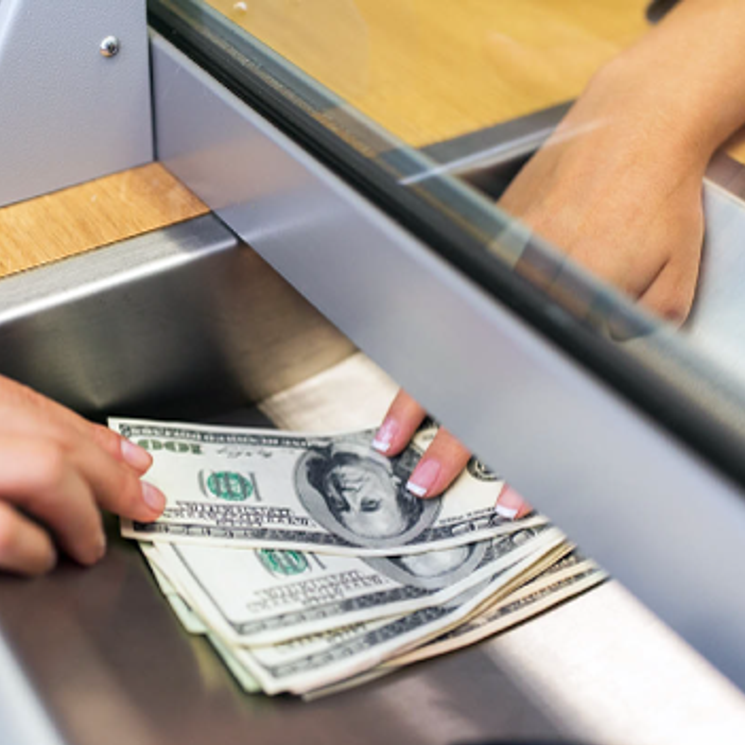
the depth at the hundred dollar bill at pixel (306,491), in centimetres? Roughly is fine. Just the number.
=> 40
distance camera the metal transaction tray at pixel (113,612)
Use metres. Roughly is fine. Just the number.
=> 0.33
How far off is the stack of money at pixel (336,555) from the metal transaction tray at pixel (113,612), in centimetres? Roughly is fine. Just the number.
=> 8
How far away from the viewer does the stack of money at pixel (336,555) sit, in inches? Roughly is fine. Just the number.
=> 15
